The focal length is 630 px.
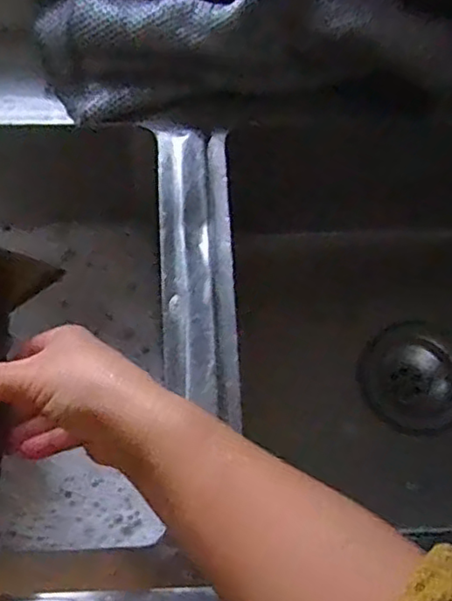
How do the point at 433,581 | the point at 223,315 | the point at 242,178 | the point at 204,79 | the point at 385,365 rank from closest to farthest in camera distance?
the point at 433,581
the point at 223,315
the point at 204,79
the point at 242,178
the point at 385,365

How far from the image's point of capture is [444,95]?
527mm

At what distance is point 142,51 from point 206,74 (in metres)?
0.050

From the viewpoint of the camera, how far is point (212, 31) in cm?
46.7

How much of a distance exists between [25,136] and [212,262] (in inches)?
9.80

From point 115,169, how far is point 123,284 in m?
0.107

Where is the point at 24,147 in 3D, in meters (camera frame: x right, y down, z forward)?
(-0.185, -0.139, 0.584)

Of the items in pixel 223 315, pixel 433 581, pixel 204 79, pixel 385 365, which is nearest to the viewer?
pixel 433 581

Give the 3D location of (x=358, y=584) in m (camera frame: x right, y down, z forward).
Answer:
(0.053, 0.113, 0.241)

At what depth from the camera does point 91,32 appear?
0.469 m

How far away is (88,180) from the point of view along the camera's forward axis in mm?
604

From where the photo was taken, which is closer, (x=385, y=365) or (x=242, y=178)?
(x=242, y=178)

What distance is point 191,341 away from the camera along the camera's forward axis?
425mm

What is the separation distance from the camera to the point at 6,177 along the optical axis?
1.929ft

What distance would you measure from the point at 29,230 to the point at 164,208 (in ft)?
0.668

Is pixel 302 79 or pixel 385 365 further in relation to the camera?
pixel 385 365

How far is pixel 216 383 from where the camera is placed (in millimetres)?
414

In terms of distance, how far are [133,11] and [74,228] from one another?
0.698 feet

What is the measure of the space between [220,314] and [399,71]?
23.6 cm

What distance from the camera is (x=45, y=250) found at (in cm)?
60.9

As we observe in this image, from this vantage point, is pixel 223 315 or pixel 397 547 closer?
pixel 397 547

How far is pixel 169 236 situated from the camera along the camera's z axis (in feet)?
1.489

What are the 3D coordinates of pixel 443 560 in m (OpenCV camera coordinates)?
(0.089, 0.106, 0.249)
